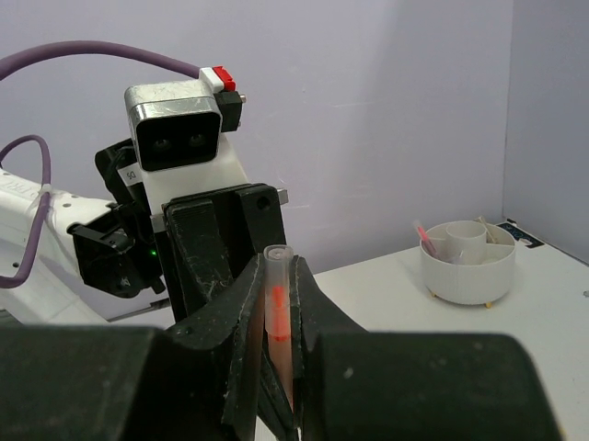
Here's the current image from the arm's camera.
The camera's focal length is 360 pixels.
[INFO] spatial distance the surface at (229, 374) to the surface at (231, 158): 0.162 metres
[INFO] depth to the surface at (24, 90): 0.580 metres
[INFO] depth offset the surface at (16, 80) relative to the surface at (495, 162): -0.226 metres
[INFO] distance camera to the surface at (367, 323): 0.613 metres
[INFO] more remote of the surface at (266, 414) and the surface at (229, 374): the surface at (266, 414)
